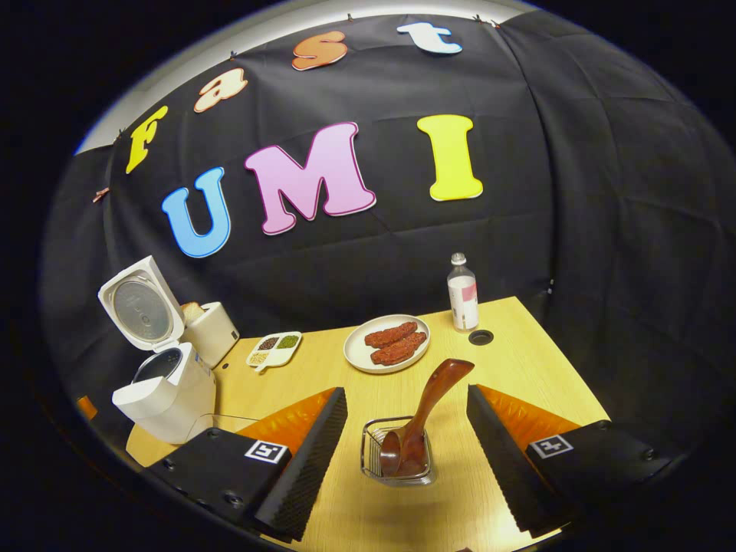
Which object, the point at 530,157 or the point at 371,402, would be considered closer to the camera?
the point at 371,402

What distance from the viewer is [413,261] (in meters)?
0.72

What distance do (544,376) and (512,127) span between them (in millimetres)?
805

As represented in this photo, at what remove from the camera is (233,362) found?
2.042ft

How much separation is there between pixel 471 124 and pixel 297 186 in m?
0.56

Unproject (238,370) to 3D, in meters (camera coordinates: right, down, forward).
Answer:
(-0.376, 0.291, 0.575)

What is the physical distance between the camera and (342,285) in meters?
0.76

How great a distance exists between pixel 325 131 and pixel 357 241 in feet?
1.29

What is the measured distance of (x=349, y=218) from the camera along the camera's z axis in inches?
27.04

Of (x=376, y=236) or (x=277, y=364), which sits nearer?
(x=277, y=364)

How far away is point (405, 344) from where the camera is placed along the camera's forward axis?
0.51 meters

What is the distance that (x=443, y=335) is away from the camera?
0.52 meters

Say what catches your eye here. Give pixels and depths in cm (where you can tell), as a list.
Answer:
- yellow table (526, 368): 33.9 cm
- wire chopstick holder (373, 454)

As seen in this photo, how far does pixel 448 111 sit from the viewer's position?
21.89 inches

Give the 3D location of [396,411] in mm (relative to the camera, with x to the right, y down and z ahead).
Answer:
(40, 254, 350)

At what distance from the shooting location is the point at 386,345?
0.53 meters

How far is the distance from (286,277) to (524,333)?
684 mm

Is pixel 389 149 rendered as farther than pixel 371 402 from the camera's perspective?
Yes
